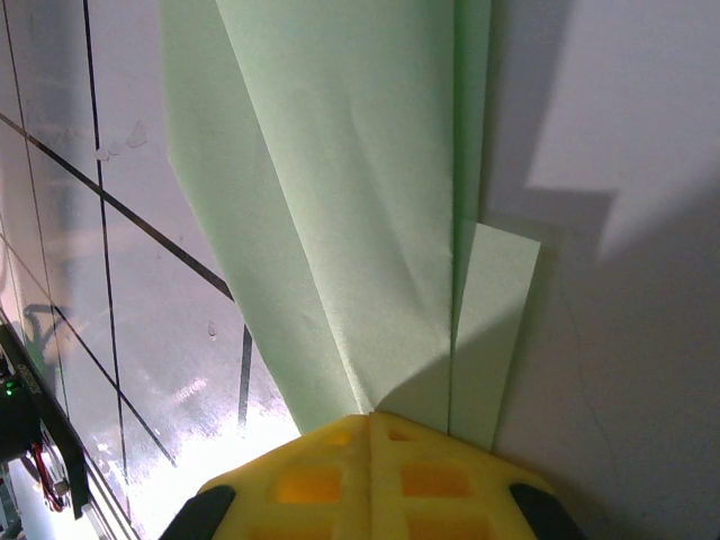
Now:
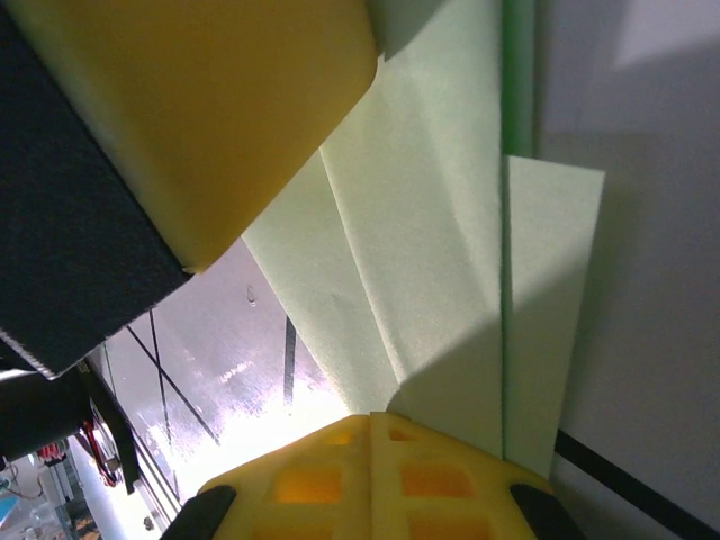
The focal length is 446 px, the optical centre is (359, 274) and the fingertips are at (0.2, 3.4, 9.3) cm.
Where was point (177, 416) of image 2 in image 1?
[133, 438]
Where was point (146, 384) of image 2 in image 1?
[103, 406]
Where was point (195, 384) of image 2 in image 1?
[154, 407]
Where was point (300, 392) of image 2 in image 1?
[253, 417]
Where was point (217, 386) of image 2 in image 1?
[176, 410]
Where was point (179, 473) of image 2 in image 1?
[132, 495]
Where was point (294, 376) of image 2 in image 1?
[247, 403]
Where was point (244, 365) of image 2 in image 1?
[203, 391]
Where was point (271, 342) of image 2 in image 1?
[228, 372]
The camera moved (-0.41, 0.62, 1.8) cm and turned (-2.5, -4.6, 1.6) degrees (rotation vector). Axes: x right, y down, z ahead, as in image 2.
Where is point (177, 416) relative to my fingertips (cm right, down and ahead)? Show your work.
Same point in image 1: (133, 438)
Lens distortion: small
Without the rotation = (133, 438) rotated by (2.5, 4.6, -1.6) degrees = (183, 416)
Parallax in x = 183 − 177 = 6 px, too small to triangulate
Depth by eye ≈ 21.1 cm
Right of the camera = (x − centre x) × depth / focal length = (177 − 359) × 21.1 / 446 = -8.6 cm
Down from the camera = (y − centre y) × depth / focal length = (416 − 274) × 21.1 / 446 = 6.7 cm
Offset = (right, down, depth) − fingertips = (-8.6, 6.7, 21.1) − (0.2, 3.4, 9.3) = (-8.8, 3.3, 11.8) cm
Between the fingers? no
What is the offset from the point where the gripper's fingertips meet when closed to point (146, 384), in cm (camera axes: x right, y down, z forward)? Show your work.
Same point in image 1: (103, 406)
Lens distortion: small
Without the rotation = (103, 406) rotated by (2.5, 4.6, -1.6) degrees = (155, 386)
Parallax in x = 155 − 146 = 9 px, too small to triangulate
Depth by eye ≈ 23.6 cm
Right of the camera = (x − centre x) × depth / focal length = (146 − 359) × 23.6 / 446 = -11.3 cm
Down from the camera = (y − centre y) × depth / focal length = (384 − 274) × 23.6 / 446 = 5.8 cm
Offset = (right, down, depth) − fingertips = (-11.3, 5.8, 23.6) − (0.2, 3.4, 9.3) = (-11.5, 2.4, 14.3) cm
Between the fingers? no
